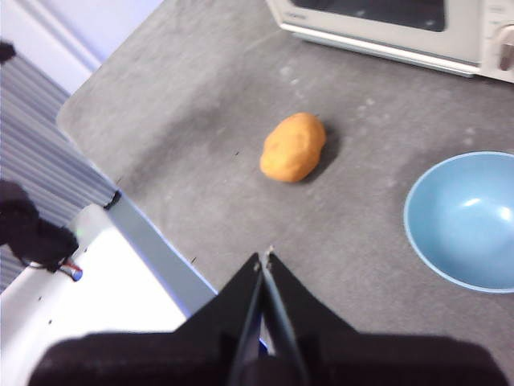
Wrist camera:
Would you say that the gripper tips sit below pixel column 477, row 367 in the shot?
No.
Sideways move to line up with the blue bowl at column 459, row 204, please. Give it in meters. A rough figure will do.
Right 0.19 m.
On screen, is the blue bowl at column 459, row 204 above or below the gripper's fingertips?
Above.
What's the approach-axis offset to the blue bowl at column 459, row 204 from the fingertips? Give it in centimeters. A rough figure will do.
Approximately 21 cm.
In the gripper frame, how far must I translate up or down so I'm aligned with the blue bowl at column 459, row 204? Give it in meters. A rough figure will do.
Down 0.07 m.
